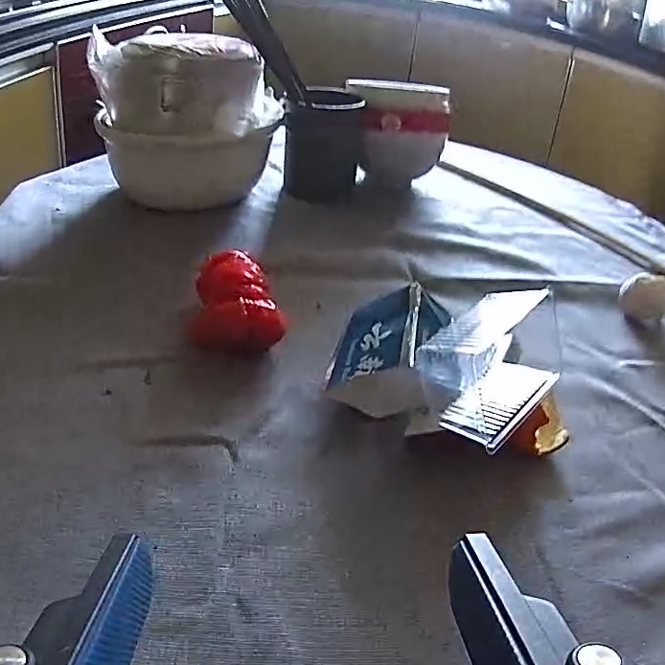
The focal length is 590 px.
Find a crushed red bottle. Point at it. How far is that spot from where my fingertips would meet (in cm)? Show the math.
Where the fingertips would meet: at (293, 547), depth ≈ 13.1 cm
Crushed red bottle: at (238, 303), depth ≈ 36.0 cm
Ahead = object depth − fingertip depth = 36.0 − 13.1 = 22.9 cm
Right of the fingertips ≈ -3.5 cm
Down from the fingertips ≈ -9.1 cm
Distance = √(ahead² + right² + down²) = √(22.9² + (-3.5)² + (-9.1)²) = 24.9 cm
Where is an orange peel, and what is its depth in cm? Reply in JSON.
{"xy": [542, 432], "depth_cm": 32.6}
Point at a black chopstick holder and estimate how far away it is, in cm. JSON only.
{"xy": [322, 145], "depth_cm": 53.5}
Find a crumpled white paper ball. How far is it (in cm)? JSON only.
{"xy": [648, 295], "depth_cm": 44.4}
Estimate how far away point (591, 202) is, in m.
0.664
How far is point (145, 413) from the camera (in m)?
0.334
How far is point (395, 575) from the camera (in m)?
0.268
